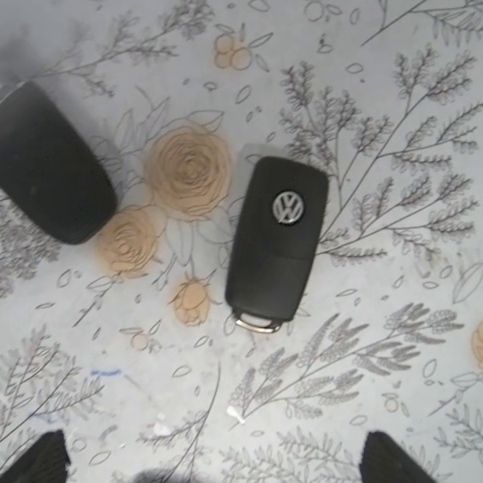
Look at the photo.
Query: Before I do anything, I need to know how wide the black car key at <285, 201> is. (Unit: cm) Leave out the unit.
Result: 3.4
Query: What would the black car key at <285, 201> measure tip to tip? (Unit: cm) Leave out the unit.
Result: 7.3
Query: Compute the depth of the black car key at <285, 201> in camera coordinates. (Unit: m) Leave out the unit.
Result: 0.150
